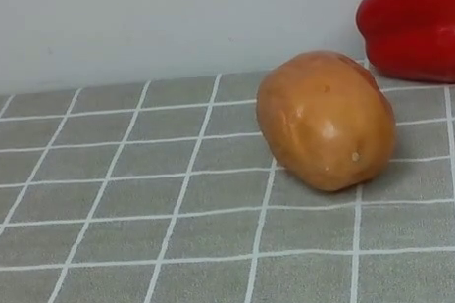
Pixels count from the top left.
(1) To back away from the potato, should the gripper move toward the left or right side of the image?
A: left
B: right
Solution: A
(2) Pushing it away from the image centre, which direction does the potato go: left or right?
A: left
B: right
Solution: B
